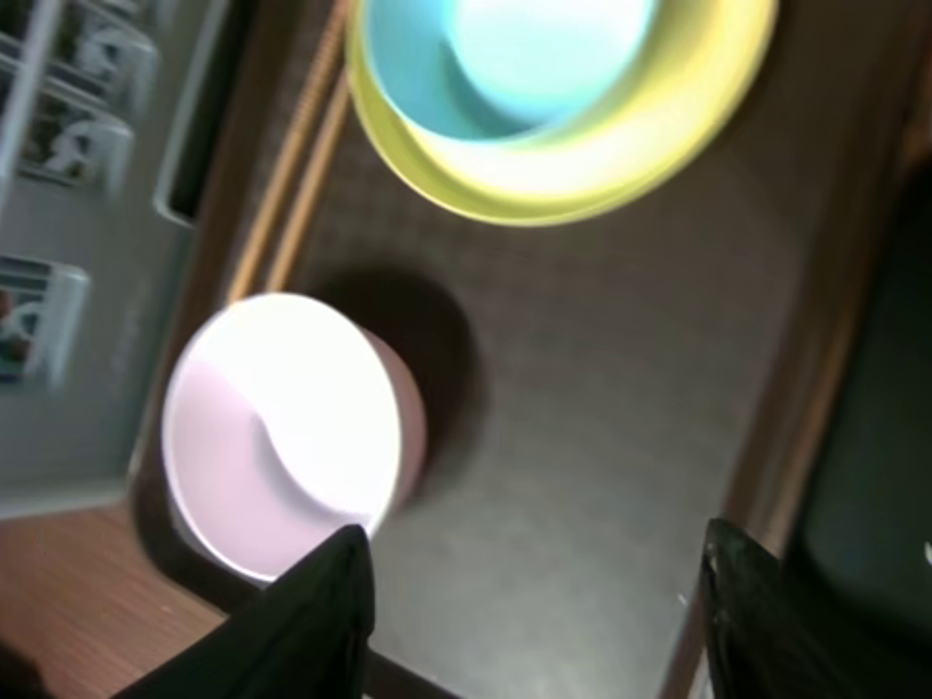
So is the round yellow plate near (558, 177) left of the fingers, or right of them? Format: JSON
Answer: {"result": "right"}
gap between jaw tips and the bowl near (294, 418)? I need it in m. Format: JSON
Answer: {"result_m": 0.246}
find the forward offset of the round yellow plate from the fingertips along the approach axis
I need it in m. Format: JSON
Answer: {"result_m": 0.207}
Approach-axis distance from fingertips to the brown tray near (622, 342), please. I need it in m. Format: JSON
Answer: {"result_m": 0.171}
Which way, and how far, should the hand shift sideways to be centered on the brown tray? I need it in m. Format: JSON Count right as positive.
Answer: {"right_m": 0.040}
